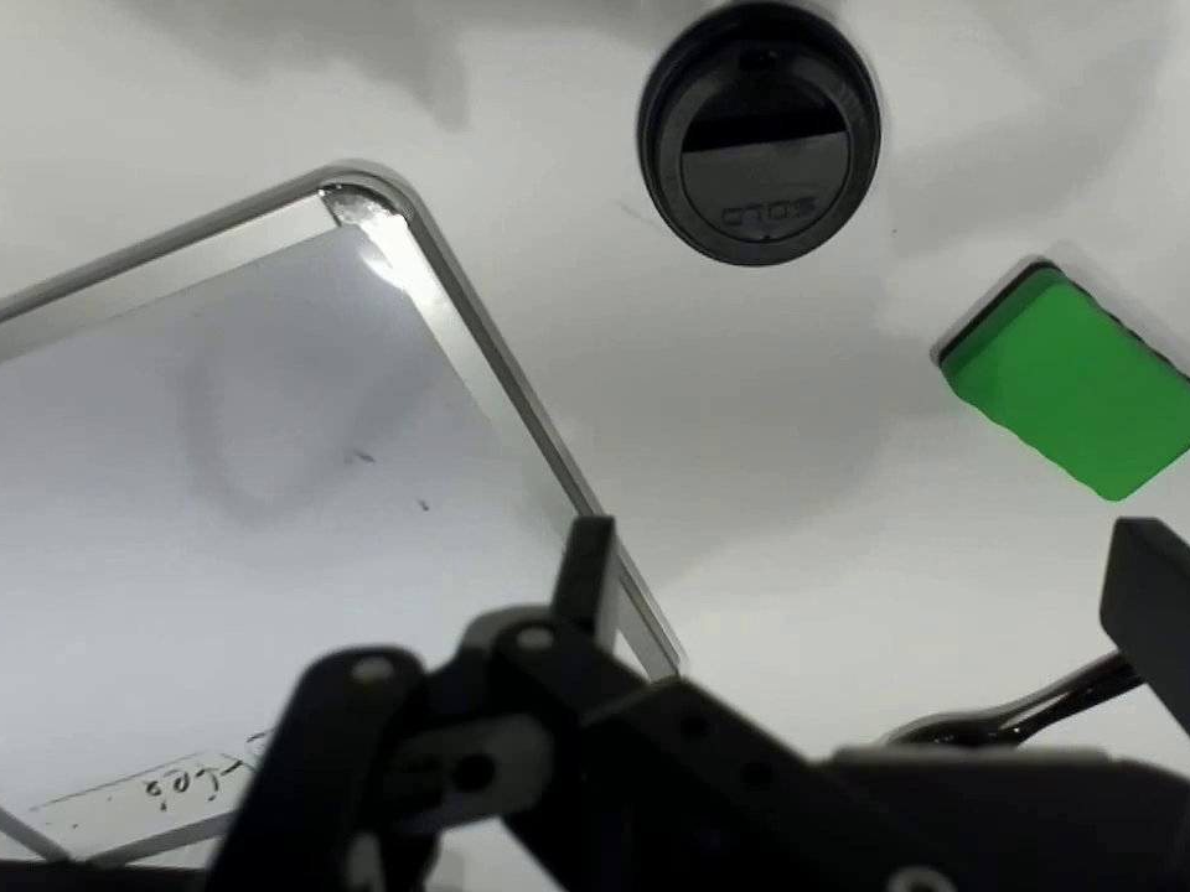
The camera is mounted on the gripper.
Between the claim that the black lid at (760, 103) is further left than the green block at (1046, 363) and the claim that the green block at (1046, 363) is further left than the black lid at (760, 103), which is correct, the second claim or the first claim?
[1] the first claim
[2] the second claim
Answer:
1
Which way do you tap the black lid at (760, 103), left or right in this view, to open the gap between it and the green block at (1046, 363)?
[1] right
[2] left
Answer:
2
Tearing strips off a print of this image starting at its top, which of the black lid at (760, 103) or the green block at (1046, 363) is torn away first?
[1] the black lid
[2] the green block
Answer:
1
